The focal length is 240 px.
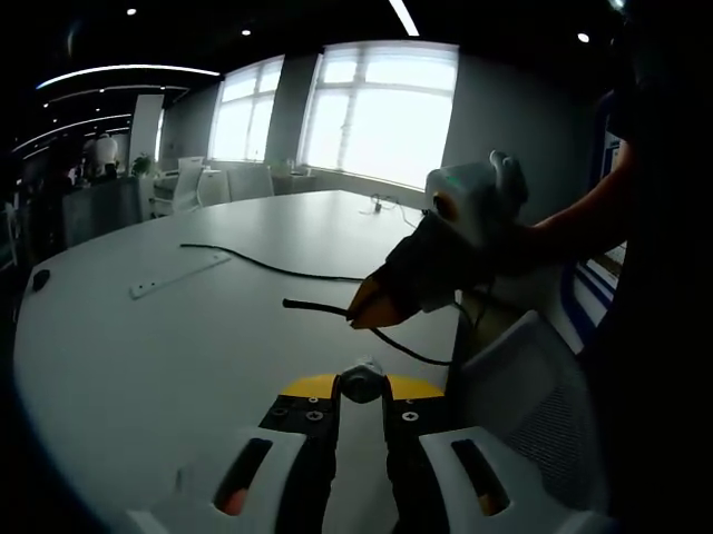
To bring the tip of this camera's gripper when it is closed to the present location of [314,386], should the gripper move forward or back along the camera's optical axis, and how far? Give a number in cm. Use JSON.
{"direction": "back", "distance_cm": 2.0}

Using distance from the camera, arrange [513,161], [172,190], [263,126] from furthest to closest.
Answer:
[263,126]
[172,190]
[513,161]

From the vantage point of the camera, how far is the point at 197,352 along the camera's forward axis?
0.280 metres

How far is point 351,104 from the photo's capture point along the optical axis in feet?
7.860

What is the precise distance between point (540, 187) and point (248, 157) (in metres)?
4.178

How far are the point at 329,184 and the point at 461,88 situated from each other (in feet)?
6.331

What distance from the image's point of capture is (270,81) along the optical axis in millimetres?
2797

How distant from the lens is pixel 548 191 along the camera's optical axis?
162.7 cm

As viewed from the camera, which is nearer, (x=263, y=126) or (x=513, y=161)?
(x=513, y=161)

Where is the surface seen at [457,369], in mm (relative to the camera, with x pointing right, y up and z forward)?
(167, -173, 355)

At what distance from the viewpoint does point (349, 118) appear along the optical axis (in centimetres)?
248.2

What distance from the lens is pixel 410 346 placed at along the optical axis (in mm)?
396

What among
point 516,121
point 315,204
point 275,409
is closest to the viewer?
point 275,409

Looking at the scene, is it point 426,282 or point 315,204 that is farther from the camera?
point 315,204

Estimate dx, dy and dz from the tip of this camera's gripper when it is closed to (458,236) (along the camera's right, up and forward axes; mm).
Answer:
(79, 86, 70)

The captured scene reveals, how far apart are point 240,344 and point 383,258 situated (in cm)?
52.6

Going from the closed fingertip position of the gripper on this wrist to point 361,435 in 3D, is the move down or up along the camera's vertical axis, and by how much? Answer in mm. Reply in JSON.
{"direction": "down", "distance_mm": 140}

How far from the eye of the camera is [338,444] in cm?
21.5

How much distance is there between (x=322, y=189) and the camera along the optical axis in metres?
2.818

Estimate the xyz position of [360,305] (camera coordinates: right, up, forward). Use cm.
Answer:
(0.0, -3.4, 22.1)

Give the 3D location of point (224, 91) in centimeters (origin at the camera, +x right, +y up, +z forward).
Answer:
(-288.1, 377.2, 328.4)

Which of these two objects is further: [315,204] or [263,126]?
[263,126]

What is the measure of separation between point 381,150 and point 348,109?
74.3 centimetres

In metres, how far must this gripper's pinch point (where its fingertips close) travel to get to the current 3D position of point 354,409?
0.194

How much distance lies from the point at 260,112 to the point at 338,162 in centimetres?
192.5

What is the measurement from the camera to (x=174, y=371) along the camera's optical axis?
0.233 metres

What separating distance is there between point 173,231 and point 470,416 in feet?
3.258
